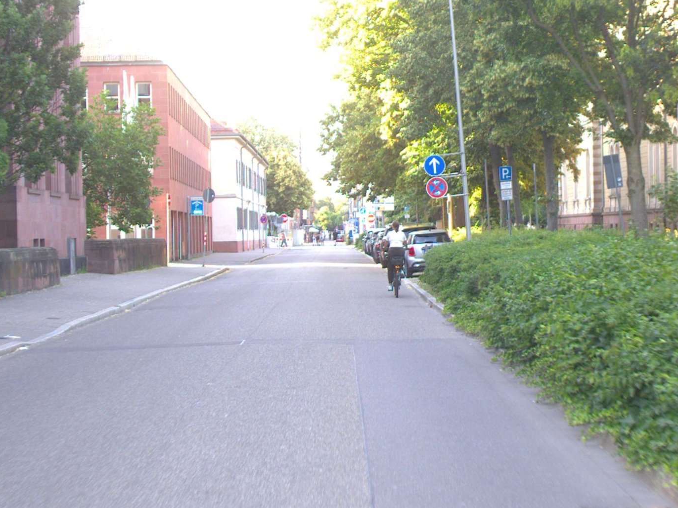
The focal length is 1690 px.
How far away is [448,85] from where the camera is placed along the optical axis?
55.5m

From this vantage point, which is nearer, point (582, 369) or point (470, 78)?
point (582, 369)

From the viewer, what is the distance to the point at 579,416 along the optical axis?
14.1m

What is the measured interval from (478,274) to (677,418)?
2201cm

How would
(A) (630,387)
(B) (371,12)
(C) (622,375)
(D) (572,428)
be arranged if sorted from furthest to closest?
1. (B) (371,12)
2. (D) (572,428)
3. (C) (622,375)
4. (A) (630,387)

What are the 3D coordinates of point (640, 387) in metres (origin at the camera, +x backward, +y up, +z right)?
(-11.46, -0.90, 2.04)

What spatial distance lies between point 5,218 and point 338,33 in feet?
104

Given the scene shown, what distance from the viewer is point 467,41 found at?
55.0m

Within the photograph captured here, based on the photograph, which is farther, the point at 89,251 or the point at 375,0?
the point at 375,0

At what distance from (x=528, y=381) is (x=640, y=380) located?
5.65 meters

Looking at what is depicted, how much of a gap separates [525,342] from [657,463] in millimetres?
7821

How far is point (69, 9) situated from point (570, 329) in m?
25.2

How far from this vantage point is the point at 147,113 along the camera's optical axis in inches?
2745

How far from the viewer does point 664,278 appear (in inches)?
582

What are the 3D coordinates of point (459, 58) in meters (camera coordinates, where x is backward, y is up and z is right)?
(-54.57, 6.27, 3.87)

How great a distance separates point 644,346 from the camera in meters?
11.9

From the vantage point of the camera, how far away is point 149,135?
2388 inches

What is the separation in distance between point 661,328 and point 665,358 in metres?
0.42

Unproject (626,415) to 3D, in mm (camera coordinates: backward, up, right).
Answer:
(-11787, -1118, 2000)

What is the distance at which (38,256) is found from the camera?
127 feet

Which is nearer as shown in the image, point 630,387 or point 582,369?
point 630,387

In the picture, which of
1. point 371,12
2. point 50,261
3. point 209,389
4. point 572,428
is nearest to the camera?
point 572,428

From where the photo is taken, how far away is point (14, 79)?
36.7m
